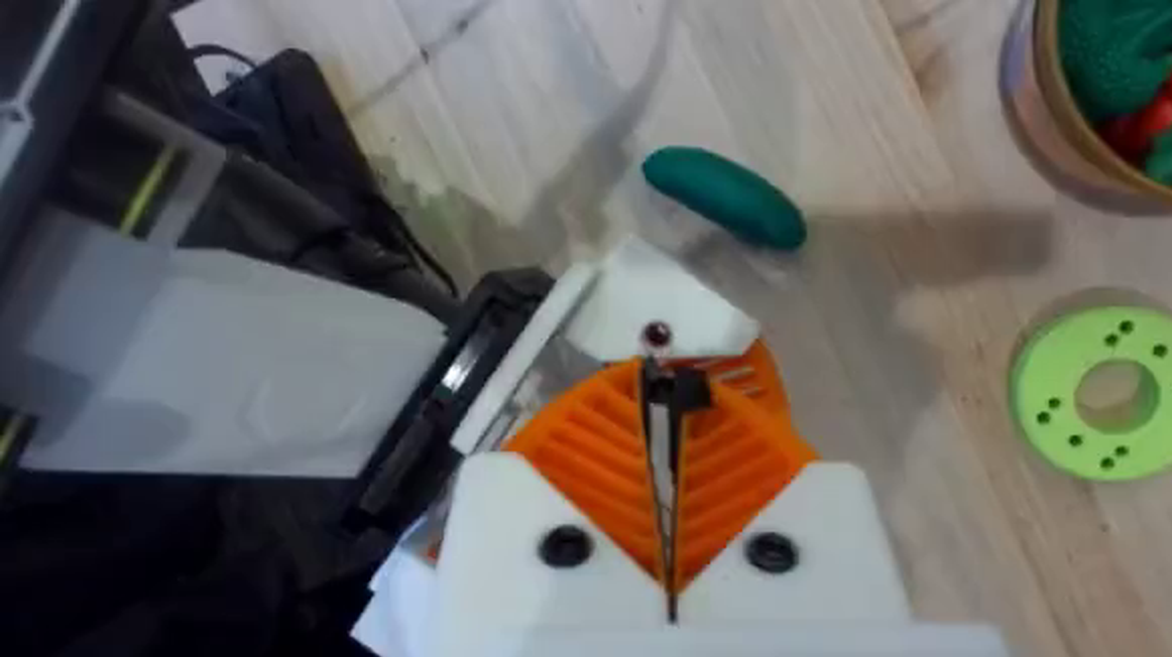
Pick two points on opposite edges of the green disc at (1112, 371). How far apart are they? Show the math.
Physical span ≈ 8.6 cm
Endpoints: (1112, 307), (1112, 480)
Span in pixels = 480 - 307 = 173 px
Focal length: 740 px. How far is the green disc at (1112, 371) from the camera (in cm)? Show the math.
Distance from the camera = focal length × physical span / span in pixels = 740 × 8.6 / 173 = 36.8 cm
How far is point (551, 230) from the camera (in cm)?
41.5
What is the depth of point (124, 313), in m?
0.157
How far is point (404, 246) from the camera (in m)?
0.429
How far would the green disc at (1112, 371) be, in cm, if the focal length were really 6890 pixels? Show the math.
Distance from the camera = focal length × physical span / span in pixels = 6890 × 8.6 / 173 = 342.5 cm
